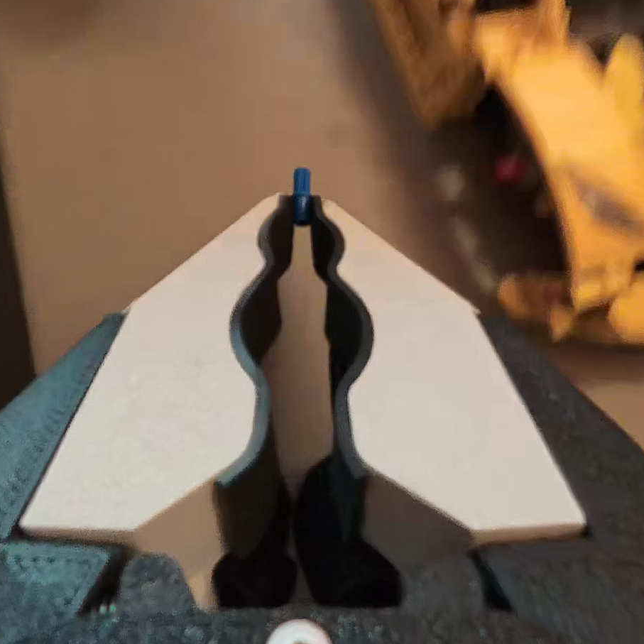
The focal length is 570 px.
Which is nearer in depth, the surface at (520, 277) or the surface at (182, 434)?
The surface at (182, 434)
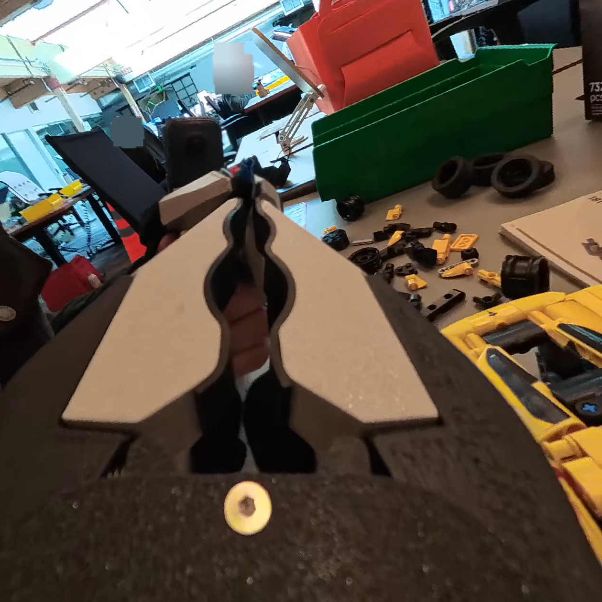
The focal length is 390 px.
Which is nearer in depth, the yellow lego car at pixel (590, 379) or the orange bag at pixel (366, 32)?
The yellow lego car
